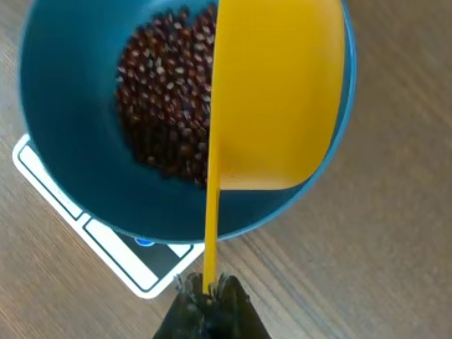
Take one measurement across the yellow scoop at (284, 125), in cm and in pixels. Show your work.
Physical size ≈ 3.0 cm
Opposite edges: (210, 121), (333, 129)
Apparent size = √((333 − 210)² + (129 − 121)²) = 123 px
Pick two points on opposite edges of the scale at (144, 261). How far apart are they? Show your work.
Physical size ≈ 13.2 cm
Opposite edges: (29, 181), (178, 274)
Apparent size = √((178 − 29)² + (274 − 181)²) = 176 px
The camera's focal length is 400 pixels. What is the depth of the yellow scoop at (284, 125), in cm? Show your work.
Depth = focal length × physical size ÷ apparent size = 400 × 3.0 ÷ 123 = 9.8 cm
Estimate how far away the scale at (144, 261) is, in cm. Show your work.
Depth = focal length × physical size ÷ apparent size = 400 × 13.2 ÷ 176 = 30.0 cm
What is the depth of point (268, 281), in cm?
29.4
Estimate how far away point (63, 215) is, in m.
0.300
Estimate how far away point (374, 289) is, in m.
0.284
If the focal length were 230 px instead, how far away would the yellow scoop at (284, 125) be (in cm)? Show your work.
Depth = focal length × physical size ÷ apparent size = 230 × 3.0 ÷ 123 = 5.6 cm
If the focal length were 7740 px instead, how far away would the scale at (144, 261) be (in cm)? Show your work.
Depth = focal length × physical size ÷ apparent size = 7740 × 13.2 ÷ 176 = 580.5 cm
